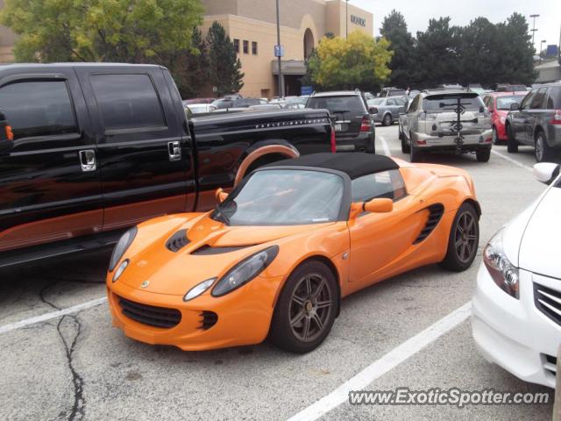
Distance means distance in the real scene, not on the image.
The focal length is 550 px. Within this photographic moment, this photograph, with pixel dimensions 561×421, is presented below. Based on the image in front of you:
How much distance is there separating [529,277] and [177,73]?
178 ft

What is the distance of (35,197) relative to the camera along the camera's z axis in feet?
16.4

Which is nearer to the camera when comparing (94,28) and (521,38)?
(94,28)

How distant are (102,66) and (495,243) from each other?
13.9ft

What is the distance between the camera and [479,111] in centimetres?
1273

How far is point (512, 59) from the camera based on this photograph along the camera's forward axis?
242ft

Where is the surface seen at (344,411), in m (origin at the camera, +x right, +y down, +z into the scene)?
(0.37, 1.15, 3.16)

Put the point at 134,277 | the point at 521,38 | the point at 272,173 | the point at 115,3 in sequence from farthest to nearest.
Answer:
the point at 521,38, the point at 115,3, the point at 272,173, the point at 134,277

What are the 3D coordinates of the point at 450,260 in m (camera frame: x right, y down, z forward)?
(1.63, 0.49, 5.31)

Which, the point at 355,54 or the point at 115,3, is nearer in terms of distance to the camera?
the point at 115,3

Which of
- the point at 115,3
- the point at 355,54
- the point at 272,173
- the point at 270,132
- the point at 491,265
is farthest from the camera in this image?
the point at 355,54

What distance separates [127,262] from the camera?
4184 millimetres

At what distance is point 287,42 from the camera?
70.6 meters

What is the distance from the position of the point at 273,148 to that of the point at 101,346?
11.3ft

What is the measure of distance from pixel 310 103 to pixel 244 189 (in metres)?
8.70

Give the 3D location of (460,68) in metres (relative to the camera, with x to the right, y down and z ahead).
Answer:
(23.61, -18.55, 72.25)

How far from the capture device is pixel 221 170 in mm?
6414

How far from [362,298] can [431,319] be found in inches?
27.2

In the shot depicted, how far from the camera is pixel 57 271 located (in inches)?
241

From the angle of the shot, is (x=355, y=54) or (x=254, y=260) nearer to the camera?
(x=254, y=260)

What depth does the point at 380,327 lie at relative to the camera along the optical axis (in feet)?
14.0

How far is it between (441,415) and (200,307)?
1.56 metres

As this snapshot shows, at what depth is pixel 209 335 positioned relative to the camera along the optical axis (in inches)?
139
